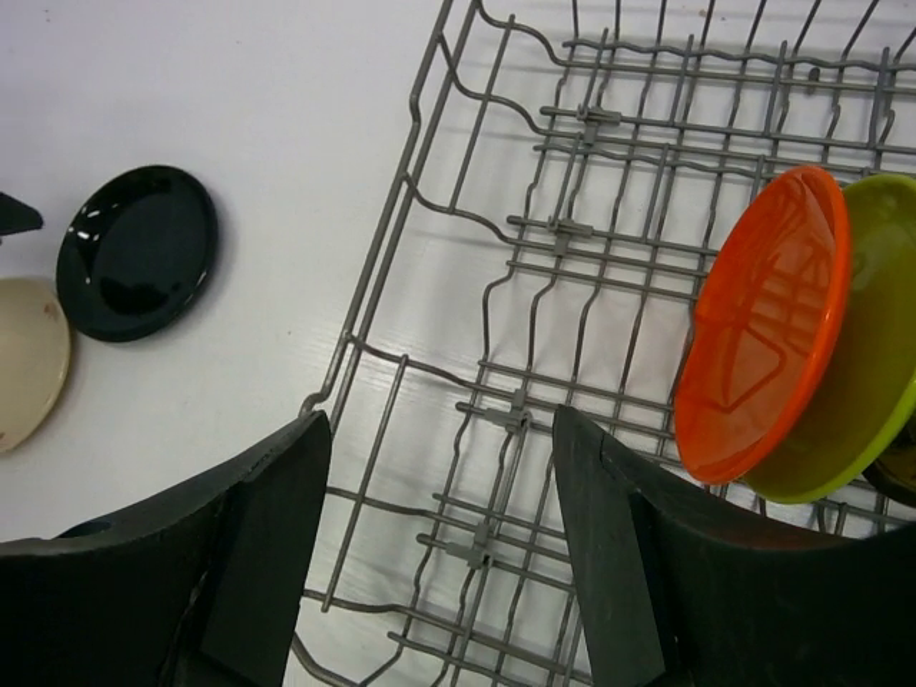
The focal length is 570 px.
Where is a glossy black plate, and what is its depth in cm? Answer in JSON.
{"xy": [138, 251], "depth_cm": 45.2}
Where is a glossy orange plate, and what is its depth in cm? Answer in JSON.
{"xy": [767, 315], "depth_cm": 23.7}
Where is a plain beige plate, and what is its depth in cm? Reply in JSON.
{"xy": [33, 322], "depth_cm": 45.9}
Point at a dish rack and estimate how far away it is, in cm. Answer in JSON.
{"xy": [583, 161], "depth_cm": 38.1}
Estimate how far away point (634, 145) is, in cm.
37.4
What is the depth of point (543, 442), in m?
0.34
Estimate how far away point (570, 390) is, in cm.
34.6
